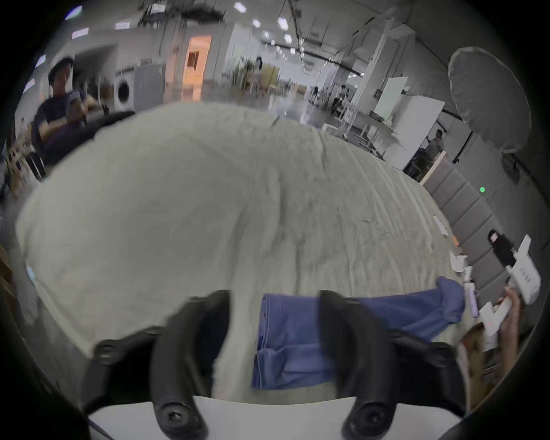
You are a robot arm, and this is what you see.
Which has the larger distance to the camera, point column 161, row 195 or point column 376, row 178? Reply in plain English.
Looking at point column 161, row 195 and point column 376, row 178, the one further back is point column 376, row 178.
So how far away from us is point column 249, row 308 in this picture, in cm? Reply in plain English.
Point column 249, row 308 has a depth from the camera of 18.5 cm.
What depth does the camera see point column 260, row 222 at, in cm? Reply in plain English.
Point column 260, row 222 is at a depth of 27.4 cm.
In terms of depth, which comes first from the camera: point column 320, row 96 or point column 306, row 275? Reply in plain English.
Checking point column 320, row 96 against point column 306, row 275, the one with less depth is point column 306, row 275.
